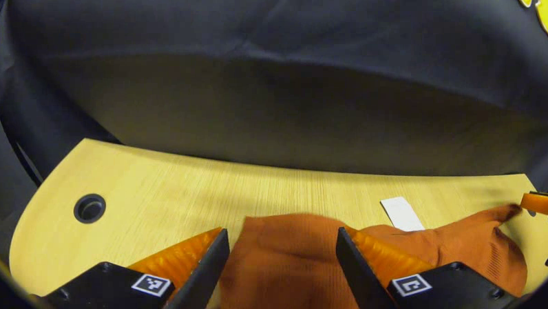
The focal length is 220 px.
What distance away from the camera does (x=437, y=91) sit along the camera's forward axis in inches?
6.39

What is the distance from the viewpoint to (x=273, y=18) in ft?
0.449

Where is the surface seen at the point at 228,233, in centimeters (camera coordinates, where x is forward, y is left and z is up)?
(22.0, 4.9, -9.6)

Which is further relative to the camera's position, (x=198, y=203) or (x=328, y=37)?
(x=198, y=203)

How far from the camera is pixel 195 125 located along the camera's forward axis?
0.242 m

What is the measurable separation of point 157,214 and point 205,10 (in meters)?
0.241

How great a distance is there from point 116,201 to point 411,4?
1.278 ft

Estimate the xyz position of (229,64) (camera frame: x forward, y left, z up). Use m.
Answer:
(0.171, 0.039, 0.086)

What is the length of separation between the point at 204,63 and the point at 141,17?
83mm

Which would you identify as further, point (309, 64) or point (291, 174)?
point (291, 174)

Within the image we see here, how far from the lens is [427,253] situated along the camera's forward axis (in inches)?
7.48

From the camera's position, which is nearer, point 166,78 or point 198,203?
point 166,78

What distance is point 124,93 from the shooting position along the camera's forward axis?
0.208m

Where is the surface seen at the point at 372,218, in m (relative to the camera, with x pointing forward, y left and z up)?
(0.242, -0.120, -0.092)

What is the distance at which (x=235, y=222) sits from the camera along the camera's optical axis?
0.761ft

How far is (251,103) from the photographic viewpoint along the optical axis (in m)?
0.207

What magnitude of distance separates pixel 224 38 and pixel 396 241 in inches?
11.55

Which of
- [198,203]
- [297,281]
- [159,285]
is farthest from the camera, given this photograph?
[198,203]

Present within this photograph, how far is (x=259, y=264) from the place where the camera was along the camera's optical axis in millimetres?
191

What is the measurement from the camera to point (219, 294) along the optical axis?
0.532ft

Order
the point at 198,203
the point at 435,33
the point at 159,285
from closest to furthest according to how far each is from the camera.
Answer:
the point at 159,285 < the point at 435,33 < the point at 198,203

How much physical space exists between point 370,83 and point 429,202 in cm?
22.1

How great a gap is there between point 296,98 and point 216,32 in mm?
98
